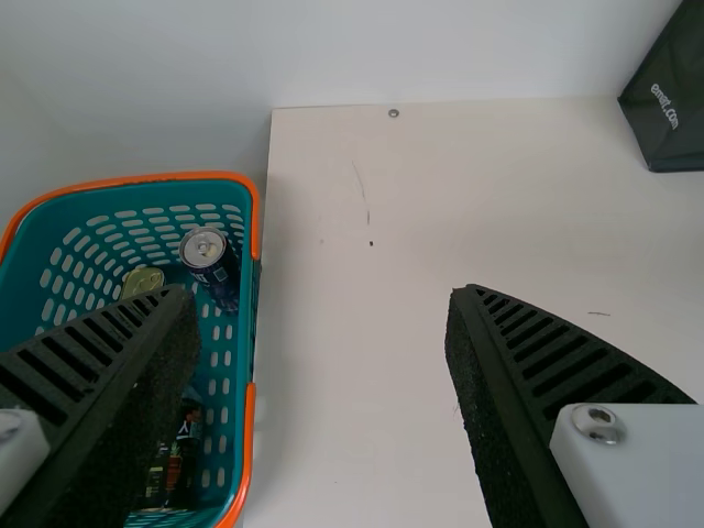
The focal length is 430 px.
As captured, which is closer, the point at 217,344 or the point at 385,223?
the point at 385,223

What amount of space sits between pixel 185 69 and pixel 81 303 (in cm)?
31.9

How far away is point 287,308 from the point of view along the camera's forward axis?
0.47m

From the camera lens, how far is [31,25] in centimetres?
48.3

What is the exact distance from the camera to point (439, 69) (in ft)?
1.81

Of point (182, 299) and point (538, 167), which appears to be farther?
point (538, 167)

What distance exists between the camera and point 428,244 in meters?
0.50

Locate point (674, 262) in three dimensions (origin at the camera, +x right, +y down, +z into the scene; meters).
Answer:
(0.363, 0.005, 0.478)

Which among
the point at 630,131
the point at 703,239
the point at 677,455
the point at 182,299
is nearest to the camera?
the point at 677,455

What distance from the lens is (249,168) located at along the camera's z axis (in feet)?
2.30

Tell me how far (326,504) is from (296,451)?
0.05 m

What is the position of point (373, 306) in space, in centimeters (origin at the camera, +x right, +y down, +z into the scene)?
(2.3, 5.3, 46.5)

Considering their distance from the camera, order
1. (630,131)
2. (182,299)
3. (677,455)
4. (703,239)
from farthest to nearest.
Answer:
(630,131)
(703,239)
(182,299)
(677,455)

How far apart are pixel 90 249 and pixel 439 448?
0.48 meters

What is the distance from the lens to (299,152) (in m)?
0.56

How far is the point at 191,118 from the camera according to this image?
0.61 m

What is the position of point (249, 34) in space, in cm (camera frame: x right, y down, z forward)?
(-12.1, -26.3, 50.2)

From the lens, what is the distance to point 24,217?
466mm

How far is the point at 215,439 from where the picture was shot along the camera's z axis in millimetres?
539

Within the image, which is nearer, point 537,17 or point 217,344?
point 537,17

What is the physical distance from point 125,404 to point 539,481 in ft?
0.23

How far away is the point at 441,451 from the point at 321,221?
0.917ft

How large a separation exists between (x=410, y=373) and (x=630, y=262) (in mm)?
282
